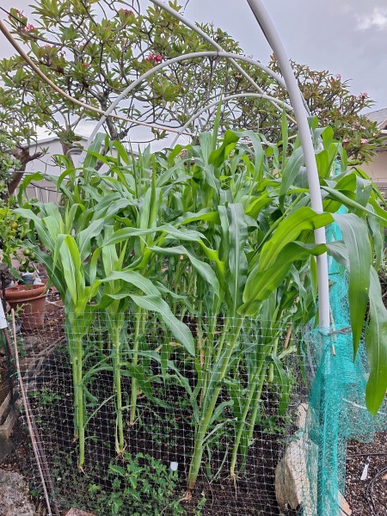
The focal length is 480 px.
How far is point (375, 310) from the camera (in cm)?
156.6
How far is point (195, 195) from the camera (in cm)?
234.6
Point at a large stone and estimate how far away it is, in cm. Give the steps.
Position in the image: (296, 476)
Endpoints: (293, 508), (299, 437)
Size in pixels = sqrt((299 - 293)**2 + (508 - 437)**2) = 71 px
Real size ~ 32.1 cm
Distance = focal length * real size / size in pixels = 480 * 32.1 / 71 = 217.0 cm
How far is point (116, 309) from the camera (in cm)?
208.9
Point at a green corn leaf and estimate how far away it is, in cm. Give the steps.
Position in the image: (356, 268)
Endpoints: (353, 213), (356, 353)
Size in pixels = sqrt((356 - 353)**2 + (353 - 213)**2) = 140 px
Real size ~ 45.0 cm
Distance = focal length * real size / size in pixels = 480 * 45.0 / 140 = 154.3 cm
